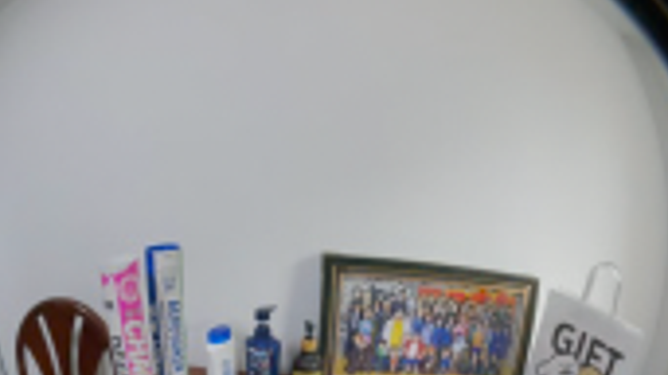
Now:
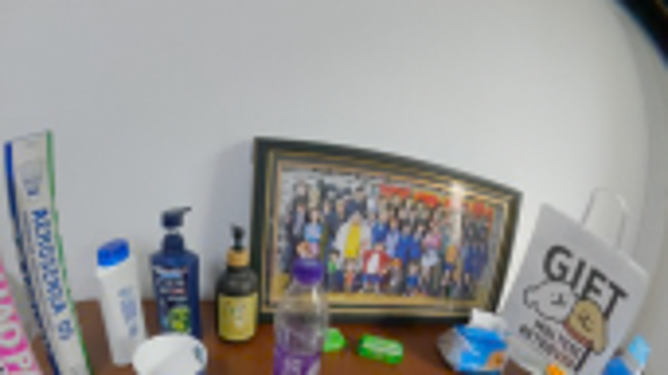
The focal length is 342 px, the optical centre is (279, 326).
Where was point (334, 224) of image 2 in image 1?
[382, 320]
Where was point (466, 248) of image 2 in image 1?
[491, 333]
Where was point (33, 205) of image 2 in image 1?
[168, 296]
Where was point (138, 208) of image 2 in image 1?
[239, 304]
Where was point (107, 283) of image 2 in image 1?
[213, 355]
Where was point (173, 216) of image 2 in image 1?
[263, 312]
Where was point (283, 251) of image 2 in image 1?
[343, 340]
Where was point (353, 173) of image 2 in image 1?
[397, 279]
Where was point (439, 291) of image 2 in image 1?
[468, 371]
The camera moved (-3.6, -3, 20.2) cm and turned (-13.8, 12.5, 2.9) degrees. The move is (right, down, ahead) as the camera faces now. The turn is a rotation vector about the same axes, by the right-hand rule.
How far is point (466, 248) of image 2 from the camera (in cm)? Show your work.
In image 1: (491, 333)
Lens distortion: too large to triangulate
Depth by eye ≈ 65.6 cm
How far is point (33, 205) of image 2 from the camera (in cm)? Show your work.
In image 1: (168, 296)
Lens distortion: too large to triangulate
Depth by eye ≈ 30.3 cm
